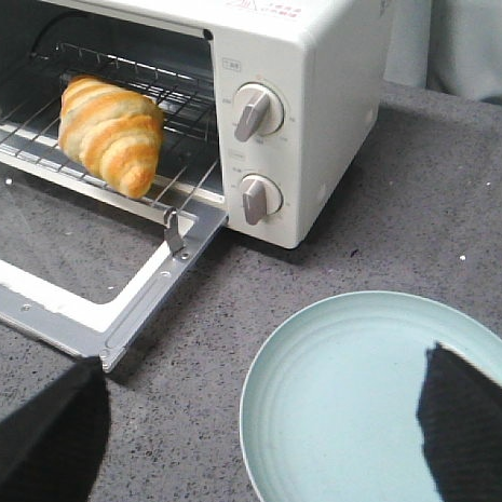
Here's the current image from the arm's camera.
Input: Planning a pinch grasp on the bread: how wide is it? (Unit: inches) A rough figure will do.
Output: My estimate is 3 in.
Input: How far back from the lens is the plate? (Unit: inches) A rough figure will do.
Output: The plate sits about 14 in away.
